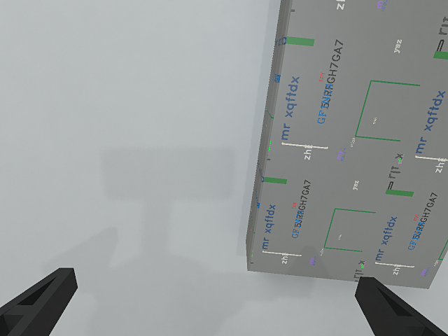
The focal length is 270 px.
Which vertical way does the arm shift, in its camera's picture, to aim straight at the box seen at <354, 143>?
up

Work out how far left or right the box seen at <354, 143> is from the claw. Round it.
right: 5 cm

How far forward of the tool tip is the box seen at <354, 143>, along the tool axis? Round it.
~4 cm

